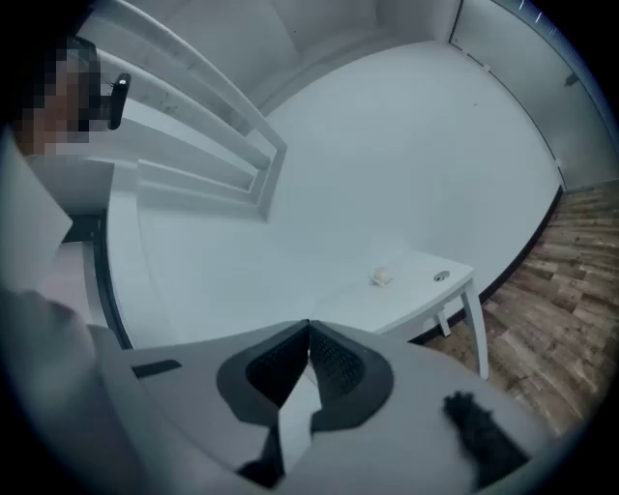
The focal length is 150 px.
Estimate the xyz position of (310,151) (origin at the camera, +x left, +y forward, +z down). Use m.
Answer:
(-0.004, 1.073, -0.769)

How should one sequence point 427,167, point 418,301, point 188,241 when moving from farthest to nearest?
point 427,167 → point 188,241 → point 418,301

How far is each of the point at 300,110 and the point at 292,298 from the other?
1630mm

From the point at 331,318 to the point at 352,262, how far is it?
43.8 centimetres

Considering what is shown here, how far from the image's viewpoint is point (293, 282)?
1.104m

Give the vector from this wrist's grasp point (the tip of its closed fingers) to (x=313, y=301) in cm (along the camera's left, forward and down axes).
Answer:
(-3.4, 103.2, 39.9)

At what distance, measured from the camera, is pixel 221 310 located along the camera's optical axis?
1.766ft

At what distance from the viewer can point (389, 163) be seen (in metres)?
0.901

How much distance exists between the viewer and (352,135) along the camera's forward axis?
962 mm

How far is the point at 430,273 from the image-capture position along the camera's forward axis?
534mm

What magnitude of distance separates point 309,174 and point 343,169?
0.274 m

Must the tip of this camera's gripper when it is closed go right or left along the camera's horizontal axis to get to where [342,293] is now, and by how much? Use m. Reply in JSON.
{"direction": "right", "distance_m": 0.236}

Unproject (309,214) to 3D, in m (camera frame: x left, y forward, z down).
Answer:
(0.011, 1.109, -0.241)

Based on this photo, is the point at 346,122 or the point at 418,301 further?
the point at 346,122

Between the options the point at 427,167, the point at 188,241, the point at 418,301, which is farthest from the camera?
the point at 427,167

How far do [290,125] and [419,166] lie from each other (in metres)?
1.138

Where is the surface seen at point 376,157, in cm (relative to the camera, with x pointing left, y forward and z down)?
(-48.6, 92.5, -64.9)

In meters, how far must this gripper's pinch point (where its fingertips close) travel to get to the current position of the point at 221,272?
0.678

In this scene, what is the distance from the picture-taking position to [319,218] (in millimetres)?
1086

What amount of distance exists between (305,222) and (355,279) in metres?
0.573

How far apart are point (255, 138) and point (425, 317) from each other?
1.835 m

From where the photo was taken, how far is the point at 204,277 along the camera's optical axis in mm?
544

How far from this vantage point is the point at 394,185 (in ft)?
2.971

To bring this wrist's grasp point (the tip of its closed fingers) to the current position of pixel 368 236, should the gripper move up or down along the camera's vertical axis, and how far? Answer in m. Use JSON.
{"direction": "up", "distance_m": 0.116}

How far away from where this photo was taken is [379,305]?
0.596 metres

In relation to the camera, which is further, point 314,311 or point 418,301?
point 314,311

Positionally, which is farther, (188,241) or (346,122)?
(346,122)
